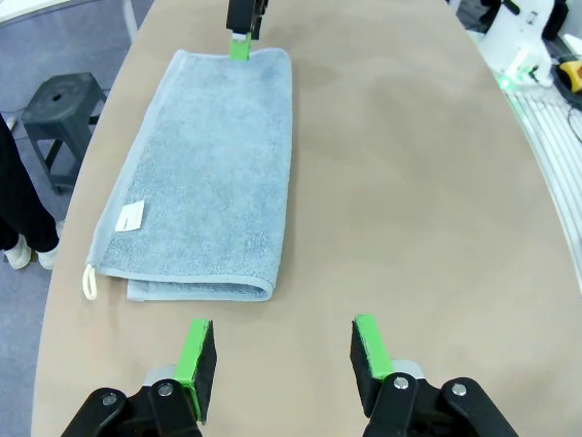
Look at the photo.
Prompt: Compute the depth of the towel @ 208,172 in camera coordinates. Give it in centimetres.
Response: Around 39.7 cm.

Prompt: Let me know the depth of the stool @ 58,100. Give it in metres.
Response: It's roughly 1.116 m from the lens.

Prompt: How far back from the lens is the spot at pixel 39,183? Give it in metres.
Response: It's about 1.431 m away.

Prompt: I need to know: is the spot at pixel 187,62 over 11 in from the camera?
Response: yep

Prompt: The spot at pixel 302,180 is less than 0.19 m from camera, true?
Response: nope

